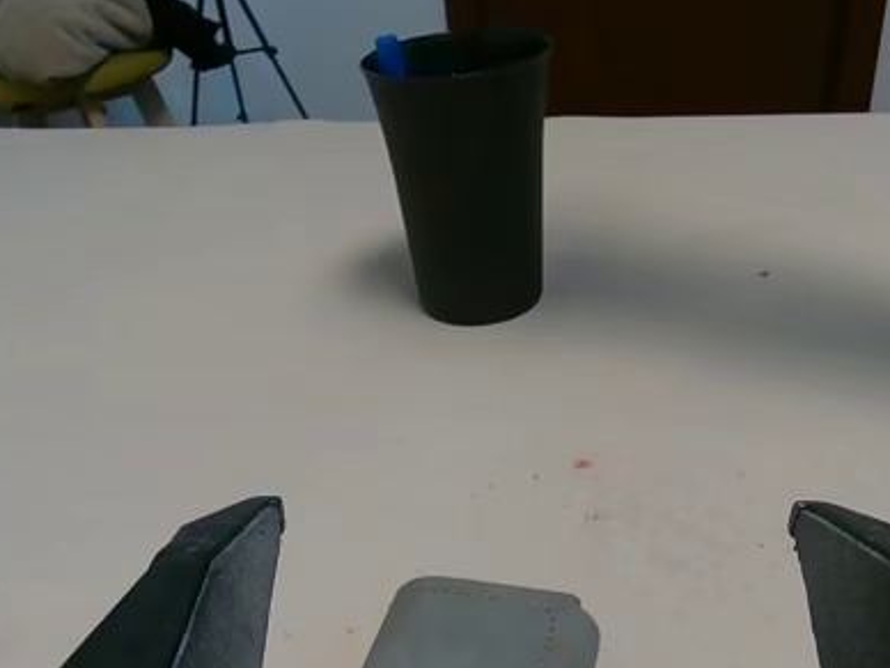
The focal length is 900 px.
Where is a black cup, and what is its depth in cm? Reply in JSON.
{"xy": [464, 111], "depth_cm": 34.9}
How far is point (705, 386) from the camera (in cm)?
35.4
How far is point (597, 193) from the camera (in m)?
0.529
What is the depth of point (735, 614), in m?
0.258
